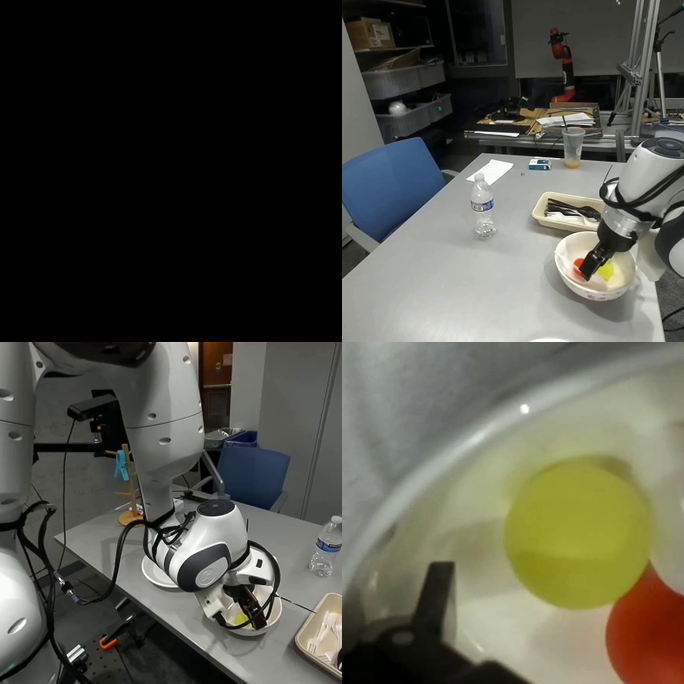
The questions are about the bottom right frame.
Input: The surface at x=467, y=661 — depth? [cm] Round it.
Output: around 10 cm
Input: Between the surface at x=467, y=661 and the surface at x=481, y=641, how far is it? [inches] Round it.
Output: around 4 in
